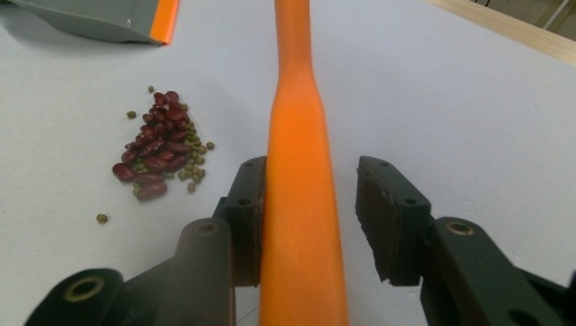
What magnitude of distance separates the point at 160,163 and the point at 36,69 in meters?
0.15

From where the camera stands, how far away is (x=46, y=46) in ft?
0.81

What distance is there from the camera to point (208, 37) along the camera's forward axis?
26.4 cm

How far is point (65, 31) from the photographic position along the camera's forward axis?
0.26 meters

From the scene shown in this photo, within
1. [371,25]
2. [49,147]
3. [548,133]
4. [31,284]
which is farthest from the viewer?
[371,25]

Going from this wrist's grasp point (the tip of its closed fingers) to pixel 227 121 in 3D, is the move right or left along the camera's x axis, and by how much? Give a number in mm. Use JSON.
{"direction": "left", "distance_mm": 50}

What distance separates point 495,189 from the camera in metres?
0.18

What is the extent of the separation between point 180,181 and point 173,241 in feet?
0.12

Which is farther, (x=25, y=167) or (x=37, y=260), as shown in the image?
(x=25, y=167)

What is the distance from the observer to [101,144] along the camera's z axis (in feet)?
0.61

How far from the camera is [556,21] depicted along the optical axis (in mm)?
1050

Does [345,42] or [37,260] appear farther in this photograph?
[345,42]

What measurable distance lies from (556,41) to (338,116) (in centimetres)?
30.0

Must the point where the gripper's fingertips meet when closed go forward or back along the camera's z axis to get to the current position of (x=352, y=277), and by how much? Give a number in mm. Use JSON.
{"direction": "forward", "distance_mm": 31}

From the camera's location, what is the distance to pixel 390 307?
0.14 metres

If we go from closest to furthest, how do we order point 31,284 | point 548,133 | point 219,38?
point 31,284, point 548,133, point 219,38

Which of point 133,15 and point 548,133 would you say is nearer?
point 548,133

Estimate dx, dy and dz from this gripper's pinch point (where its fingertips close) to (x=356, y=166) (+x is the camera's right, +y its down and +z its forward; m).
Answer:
(0.034, -0.004, 0.072)

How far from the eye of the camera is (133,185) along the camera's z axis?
0.17 meters

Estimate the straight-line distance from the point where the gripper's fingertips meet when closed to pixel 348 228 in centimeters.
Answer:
6.0

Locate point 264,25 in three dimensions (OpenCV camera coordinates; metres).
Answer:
(-0.022, -0.132, 0.282)

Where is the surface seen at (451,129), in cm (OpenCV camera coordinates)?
(11.6, -2.3, 20.8)

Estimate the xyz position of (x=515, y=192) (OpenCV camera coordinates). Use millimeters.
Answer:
(139, 18, 178)

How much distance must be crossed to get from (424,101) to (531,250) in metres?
0.12

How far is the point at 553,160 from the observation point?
0.20 metres

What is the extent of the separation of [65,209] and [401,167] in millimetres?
195

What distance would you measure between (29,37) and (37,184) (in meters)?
0.17
